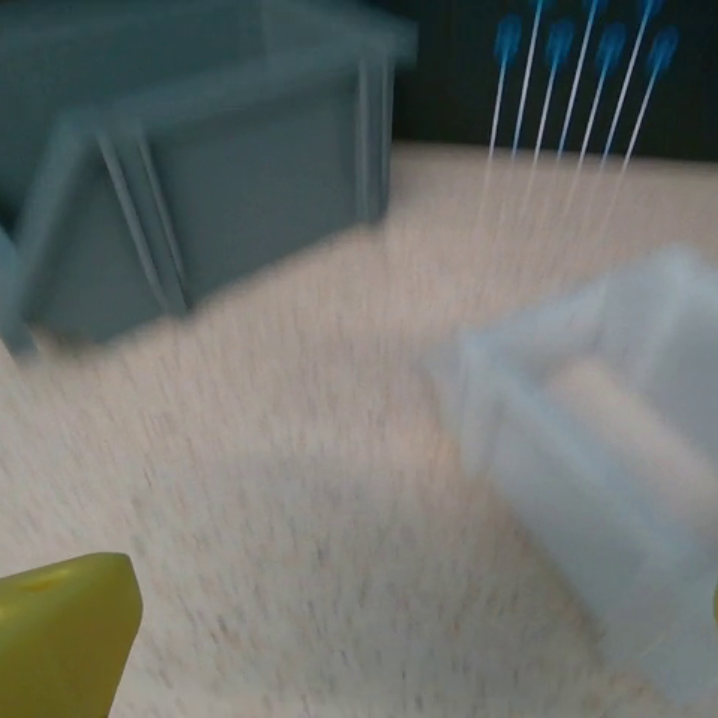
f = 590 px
Input: Quick sanity check: is the grey bin at x=136, y=153 closer than 10 cm to the end effector tips?
Output: no
Input: Estimate the camera's range to the white bin at x=705, y=434. [centimetres]
Output: approx. 27.7 cm
Input: Quick one: lateral offset from the jaws to the white bin at x=705, y=434, in centimetres?
Output: right by 13.5 cm
